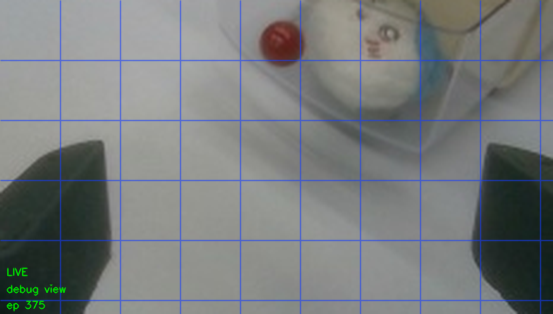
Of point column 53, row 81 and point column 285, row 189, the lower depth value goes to point column 285, row 189.
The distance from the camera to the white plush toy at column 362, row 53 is 19.6 cm.
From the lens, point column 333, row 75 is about 20.1 cm away.
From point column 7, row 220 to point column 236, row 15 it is 17.3 cm.
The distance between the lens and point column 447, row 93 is 18.4 cm.
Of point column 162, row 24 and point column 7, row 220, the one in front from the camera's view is point column 7, row 220.
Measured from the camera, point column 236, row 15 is 22.5 cm away.
